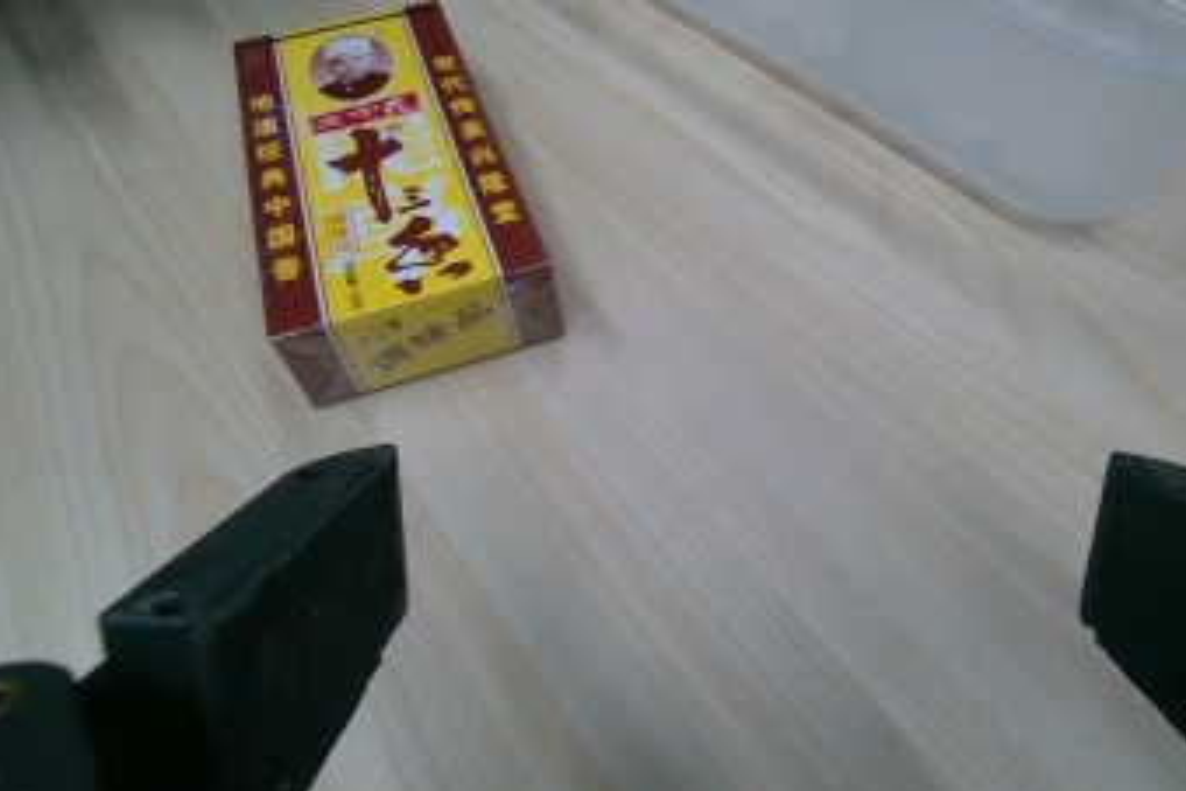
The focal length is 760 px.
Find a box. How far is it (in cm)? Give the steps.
Pixel: (407, 278)
Edge pixels: (256, 231), (504, 158)
Apparent size = √((504 − 256)² + (231 − 158)²) = 259 px
Real size ≈ 5.7 cm
Depth = focal length × real size ÷ apparent size = 760 × 5.7 ÷ 259 = 16.7 cm
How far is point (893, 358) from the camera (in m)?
0.17
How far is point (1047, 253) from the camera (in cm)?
19.4
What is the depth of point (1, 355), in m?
0.18
